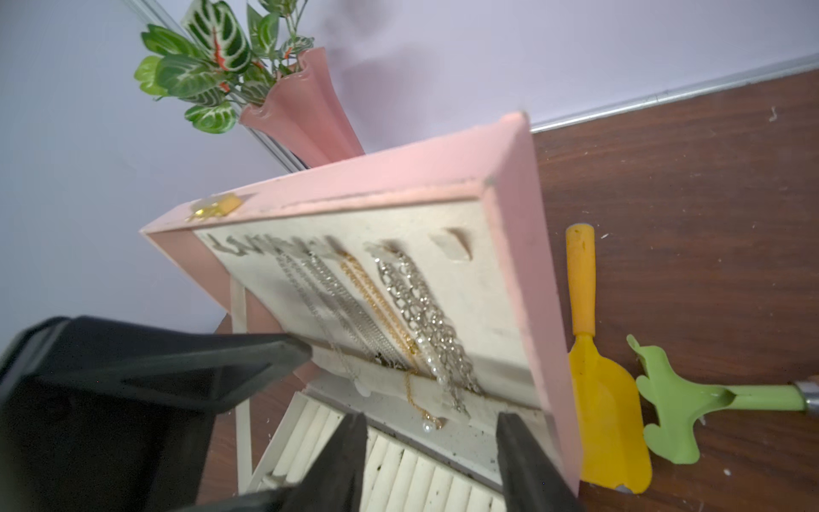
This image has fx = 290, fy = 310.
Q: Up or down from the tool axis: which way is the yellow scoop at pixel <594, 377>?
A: down
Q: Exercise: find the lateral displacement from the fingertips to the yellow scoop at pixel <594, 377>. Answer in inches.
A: 5.4 right
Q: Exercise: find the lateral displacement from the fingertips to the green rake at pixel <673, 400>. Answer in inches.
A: 6.9 right
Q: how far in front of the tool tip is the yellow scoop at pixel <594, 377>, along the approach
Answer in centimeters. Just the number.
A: 10.2
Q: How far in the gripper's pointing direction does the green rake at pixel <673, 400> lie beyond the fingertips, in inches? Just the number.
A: 3.0
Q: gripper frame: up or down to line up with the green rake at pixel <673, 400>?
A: down
